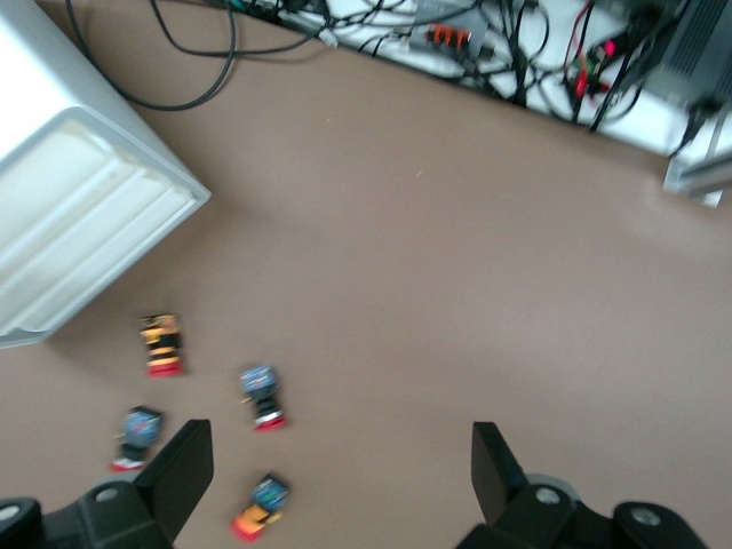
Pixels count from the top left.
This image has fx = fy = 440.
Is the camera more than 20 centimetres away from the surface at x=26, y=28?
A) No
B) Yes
B) Yes
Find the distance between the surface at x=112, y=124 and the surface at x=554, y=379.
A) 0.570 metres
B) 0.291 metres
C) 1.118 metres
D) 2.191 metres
A) 0.570 metres
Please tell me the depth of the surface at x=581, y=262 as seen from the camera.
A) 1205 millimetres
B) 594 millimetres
B) 594 millimetres
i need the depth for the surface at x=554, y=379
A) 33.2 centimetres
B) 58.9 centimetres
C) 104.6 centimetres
B) 58.9 centimetres
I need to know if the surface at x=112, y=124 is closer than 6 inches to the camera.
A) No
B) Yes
A) No
